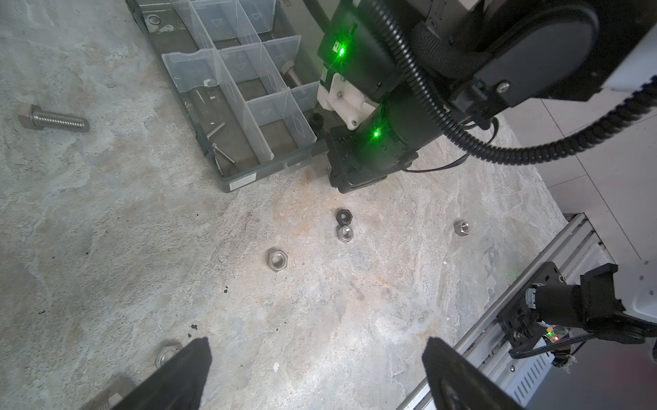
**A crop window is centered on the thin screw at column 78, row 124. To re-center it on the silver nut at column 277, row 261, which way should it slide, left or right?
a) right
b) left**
a

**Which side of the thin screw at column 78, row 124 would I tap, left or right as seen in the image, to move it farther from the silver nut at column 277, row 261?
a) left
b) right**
b

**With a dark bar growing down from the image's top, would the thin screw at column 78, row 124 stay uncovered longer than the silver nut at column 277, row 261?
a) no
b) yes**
a

